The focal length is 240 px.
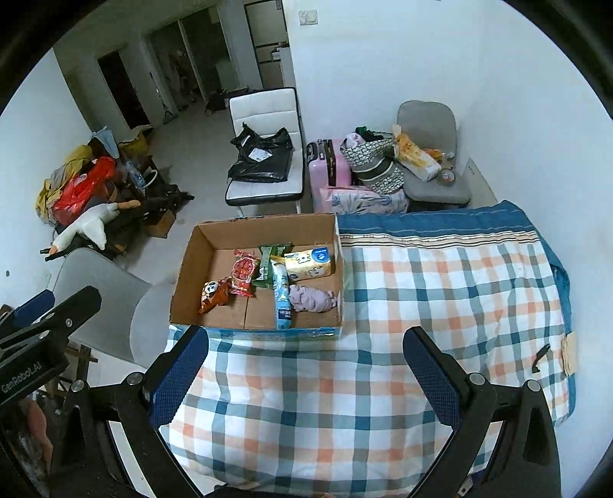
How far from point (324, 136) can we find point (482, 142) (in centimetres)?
91.6

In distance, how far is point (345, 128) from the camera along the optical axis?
121.1 cm

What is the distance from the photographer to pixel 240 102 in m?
1.076

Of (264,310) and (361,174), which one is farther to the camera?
(361,174)

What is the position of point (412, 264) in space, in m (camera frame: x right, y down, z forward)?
(0.255, 0.011, 0.521)

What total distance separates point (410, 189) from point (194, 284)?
41.88 inches

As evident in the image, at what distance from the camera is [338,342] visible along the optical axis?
1.447 ft

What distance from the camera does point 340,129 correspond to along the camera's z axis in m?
1.225

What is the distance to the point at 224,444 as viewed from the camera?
343mm

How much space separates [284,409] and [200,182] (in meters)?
2.115

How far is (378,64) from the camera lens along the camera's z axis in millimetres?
850

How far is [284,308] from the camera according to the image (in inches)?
17.97

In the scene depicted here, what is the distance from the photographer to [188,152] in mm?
2392

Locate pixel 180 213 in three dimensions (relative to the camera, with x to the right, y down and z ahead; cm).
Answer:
(-105.8, -39.5, 179.4)

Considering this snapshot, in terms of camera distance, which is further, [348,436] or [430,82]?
[430,82]

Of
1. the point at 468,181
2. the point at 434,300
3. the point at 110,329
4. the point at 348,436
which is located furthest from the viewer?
the point at 468,181

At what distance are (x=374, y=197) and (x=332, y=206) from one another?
0.750 feet

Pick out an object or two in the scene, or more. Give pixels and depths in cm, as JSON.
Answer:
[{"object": "open brown cardboard box", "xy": [258, 312], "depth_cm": 50.1}, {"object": "crumpled lilac cloth", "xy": [310, 298], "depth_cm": 45.5}, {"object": "long pale-blue packet", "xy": [281, 297], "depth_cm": 46.6}, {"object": "red snack packet", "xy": [243, 275], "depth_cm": 52.1}, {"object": "orange panda-printed snack packet", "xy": [212, 295], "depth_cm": 45.9}]
